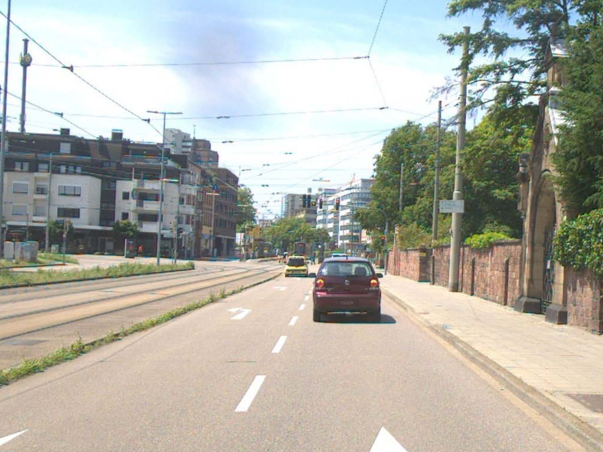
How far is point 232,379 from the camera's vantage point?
12.0 metres

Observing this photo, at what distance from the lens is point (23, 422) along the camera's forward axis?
8.80m

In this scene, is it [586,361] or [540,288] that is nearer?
[586,361]

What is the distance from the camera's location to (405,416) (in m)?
8.96

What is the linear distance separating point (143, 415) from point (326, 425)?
1782 millimetres

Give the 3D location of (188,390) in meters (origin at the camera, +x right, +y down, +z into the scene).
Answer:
(-1.28, 1.78, 10.99)

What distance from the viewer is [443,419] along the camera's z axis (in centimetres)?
896

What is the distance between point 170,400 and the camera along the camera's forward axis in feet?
33.6

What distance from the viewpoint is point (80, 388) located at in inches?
435

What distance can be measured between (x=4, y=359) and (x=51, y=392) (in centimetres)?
262

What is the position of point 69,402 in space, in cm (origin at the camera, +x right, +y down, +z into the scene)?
(-238, 174, 1011)

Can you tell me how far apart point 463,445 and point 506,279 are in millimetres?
21634

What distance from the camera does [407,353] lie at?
14.9m

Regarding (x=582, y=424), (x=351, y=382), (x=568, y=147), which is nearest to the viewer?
(x=582, y=424)

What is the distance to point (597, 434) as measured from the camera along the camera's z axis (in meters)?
7.66

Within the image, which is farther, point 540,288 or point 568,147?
point 540,288

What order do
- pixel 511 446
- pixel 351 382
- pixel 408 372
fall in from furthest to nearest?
pixel 408 372 > pixel 351 382 > pixel 511 446

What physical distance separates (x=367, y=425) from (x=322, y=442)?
79 centimetres

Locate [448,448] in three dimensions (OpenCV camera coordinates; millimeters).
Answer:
(1172, 1693, 7531)

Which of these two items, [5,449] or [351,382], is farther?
[351,382]

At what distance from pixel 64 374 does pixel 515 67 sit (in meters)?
17.6

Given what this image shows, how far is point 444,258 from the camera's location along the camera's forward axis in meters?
46.6

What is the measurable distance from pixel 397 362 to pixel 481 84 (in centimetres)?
1517
